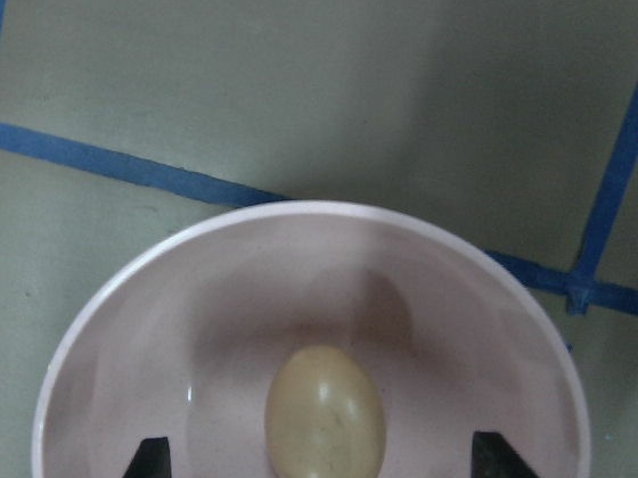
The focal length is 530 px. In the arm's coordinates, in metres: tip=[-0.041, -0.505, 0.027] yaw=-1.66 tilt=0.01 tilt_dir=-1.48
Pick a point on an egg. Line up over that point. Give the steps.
Egg: at (325, 428)
Spot straight below the gripper: (314, 432)
Error right in the image ≈ 0.004 m
Error up in the image ≈ 0.001 m
Image right, in the arm's axes = (cos(yaw), sin(yaw)) = (cos(-1.66), sin(-1.66)) = (-0.089, -0.996)
Image up, in the arm's axes = (-sin(yaw), cos(yaw)) = (0.996, -0.089)
Move = error right · image right + error up · image up = 0.004 · (-0.089, -0.996) + 0.001 · (0.996, -0.089) = (0.001, -0.004) m
Goal = tip + move = (-0.041, -0.505) + (0.001, -0.004) = (-0.040, -0.509) m
Length of the move = √(0.001² + (-0.004)²) = 0.004 m
Already lined up (within 0.02 m)? 0.004 < 0.02, so yes
